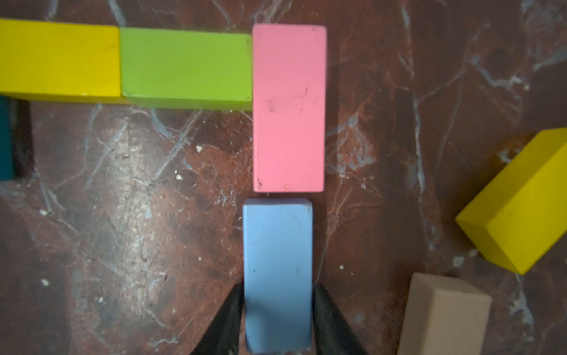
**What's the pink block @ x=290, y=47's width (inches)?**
1.1

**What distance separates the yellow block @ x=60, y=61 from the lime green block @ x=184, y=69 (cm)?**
4.5

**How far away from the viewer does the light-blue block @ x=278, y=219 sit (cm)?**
8.0

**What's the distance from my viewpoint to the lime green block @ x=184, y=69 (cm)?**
7.7

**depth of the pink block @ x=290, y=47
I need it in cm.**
7.7

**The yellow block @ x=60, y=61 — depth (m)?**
0.074

